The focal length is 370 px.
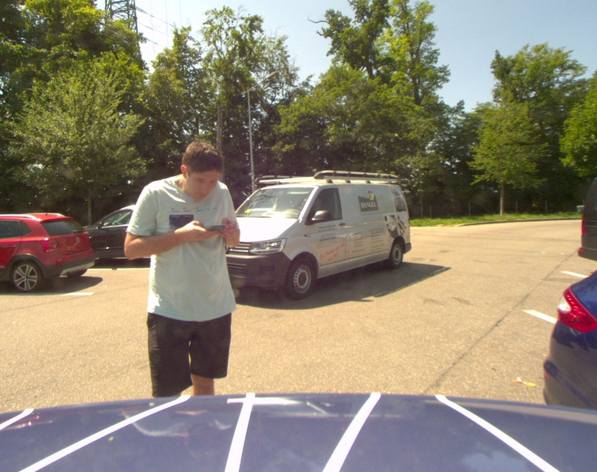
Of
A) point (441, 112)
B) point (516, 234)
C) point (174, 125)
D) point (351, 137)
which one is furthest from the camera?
point (441, 112)

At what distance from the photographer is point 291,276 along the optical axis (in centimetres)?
576

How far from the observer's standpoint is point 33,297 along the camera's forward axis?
6.27 meters

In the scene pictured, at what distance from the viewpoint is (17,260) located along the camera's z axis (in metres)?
6.23

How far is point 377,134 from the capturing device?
90.0 ft

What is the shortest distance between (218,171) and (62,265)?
2035cm

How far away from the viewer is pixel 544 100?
42.1m

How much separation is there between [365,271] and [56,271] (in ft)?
19.6

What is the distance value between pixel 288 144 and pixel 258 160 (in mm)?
2717

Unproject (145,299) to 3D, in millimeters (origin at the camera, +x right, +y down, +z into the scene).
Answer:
(-773, 316, 1795)

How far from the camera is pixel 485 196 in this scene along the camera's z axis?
37.3 metres

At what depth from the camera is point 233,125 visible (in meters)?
27.5

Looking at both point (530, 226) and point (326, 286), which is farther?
point (530, 226)

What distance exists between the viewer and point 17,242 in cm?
627

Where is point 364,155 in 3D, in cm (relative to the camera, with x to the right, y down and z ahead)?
(510, -650, 3031)

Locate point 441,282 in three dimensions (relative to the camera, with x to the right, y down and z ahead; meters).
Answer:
(2.74, 0.89, 7.82)

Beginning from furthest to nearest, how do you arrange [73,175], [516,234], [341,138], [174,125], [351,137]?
[351,137]
[341,138]
[174,125]
[516,234]
[73,175]

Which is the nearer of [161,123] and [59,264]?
[59,264]

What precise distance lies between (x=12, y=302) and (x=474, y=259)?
10.8m

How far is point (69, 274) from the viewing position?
6.77m

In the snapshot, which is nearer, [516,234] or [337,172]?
[516,234]

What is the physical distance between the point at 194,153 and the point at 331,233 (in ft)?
61.6

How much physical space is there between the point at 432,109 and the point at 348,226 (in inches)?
1267
